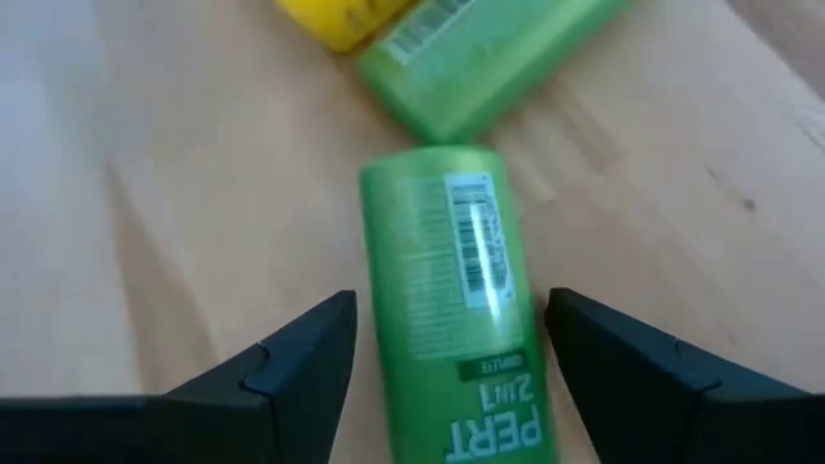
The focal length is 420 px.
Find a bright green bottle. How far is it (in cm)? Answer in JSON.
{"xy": [445, 232], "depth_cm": 9.3}
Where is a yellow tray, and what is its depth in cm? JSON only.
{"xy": [338, 19], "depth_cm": 11.5}
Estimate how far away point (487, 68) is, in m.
0.103
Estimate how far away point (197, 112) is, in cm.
14.7
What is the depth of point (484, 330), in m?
0.090
